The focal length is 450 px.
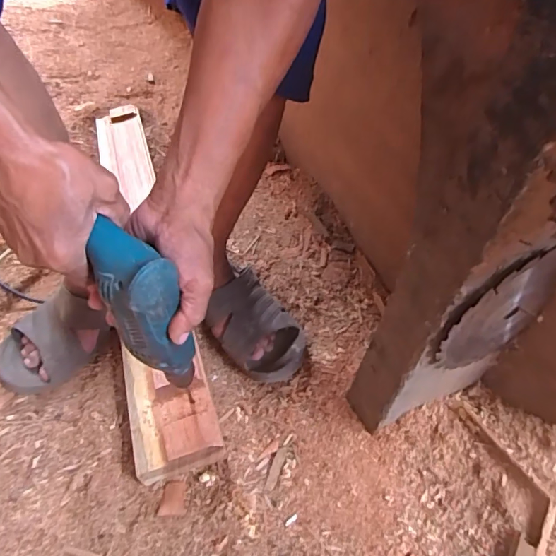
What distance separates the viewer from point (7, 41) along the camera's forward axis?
0.411 metres

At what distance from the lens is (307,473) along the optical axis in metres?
0.543

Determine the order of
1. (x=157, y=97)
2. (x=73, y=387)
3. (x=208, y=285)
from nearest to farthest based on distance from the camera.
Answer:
1. (x=208, y=285)
2. (x=73, y=387)
3. (x=157, y=97)

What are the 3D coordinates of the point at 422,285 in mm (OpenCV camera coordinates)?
(135, 7, 424)

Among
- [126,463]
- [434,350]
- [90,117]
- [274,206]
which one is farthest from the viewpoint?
[90,117]

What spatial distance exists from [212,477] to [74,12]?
5.891 feet

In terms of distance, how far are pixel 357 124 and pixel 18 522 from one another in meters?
0.677

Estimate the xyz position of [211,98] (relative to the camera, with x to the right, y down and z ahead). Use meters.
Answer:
(-0.053, -0.143, 0.346)

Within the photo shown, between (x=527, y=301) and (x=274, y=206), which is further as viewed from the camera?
(x=274, y=206)

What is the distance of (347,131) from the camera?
2.360 ft

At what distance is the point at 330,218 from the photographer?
0.835m

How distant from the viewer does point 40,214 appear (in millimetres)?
316

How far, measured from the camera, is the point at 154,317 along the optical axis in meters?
0.362

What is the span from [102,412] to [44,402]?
0.281 ft

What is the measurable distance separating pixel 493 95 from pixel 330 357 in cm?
42.5

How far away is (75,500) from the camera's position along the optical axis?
51.3 cm

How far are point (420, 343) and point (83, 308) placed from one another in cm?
44.4

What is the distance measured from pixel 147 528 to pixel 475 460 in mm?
371

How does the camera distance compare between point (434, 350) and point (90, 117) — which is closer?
point (434, 350)

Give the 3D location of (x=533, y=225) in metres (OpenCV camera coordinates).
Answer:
(0.201, -0.042, 0.359)

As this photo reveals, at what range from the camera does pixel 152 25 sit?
153.5cm

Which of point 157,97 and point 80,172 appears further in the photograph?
point 157,97

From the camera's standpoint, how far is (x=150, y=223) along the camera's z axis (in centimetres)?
37.9
